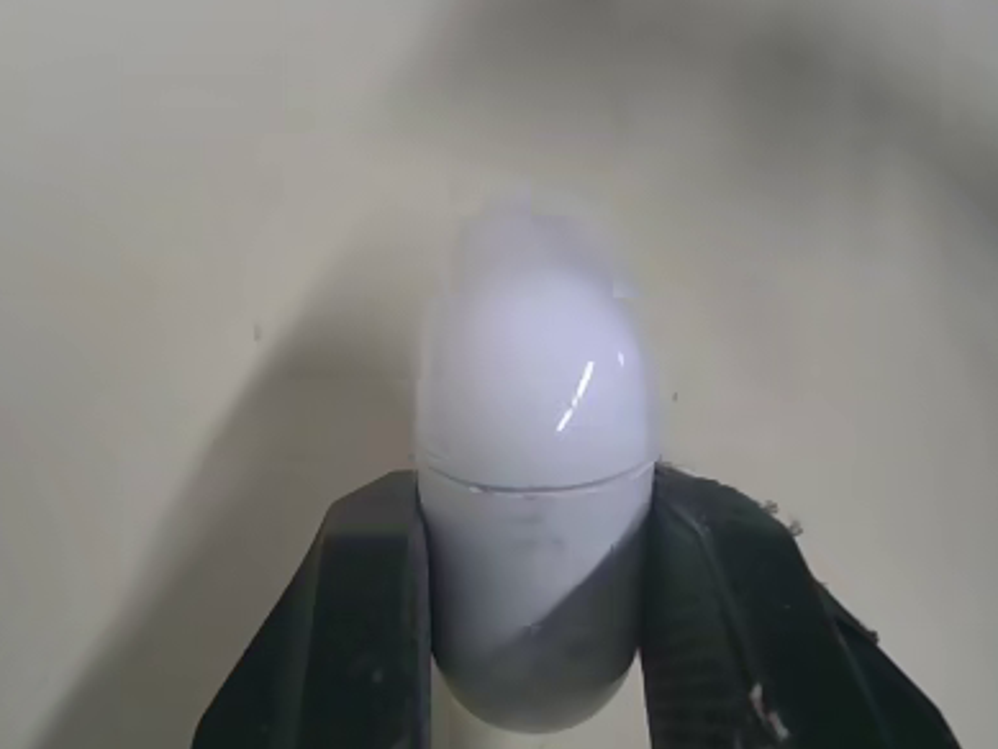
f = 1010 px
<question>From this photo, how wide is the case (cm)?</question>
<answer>1.9 cm, roughly.</answer>
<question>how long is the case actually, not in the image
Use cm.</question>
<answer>4.5 cm end to end.</answer>
